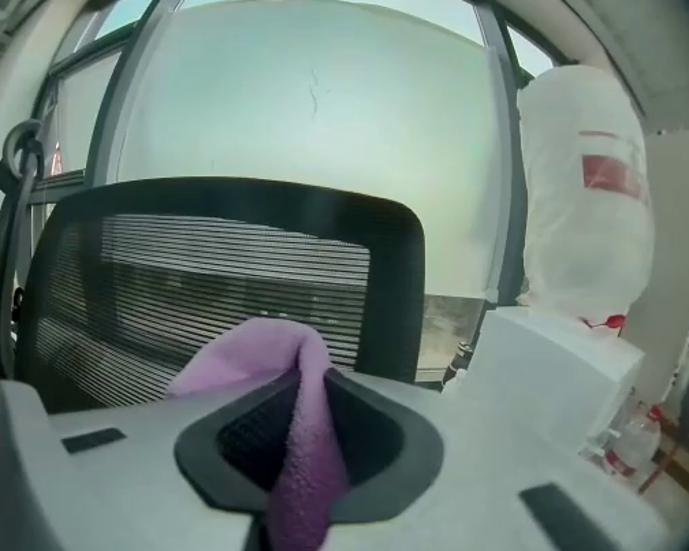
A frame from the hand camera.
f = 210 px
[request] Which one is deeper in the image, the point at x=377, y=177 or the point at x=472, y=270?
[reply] The point at x=472, y=270
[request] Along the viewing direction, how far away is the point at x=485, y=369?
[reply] 384 millimeters
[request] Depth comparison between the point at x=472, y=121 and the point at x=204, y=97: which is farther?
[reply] The point at x=472, y=121
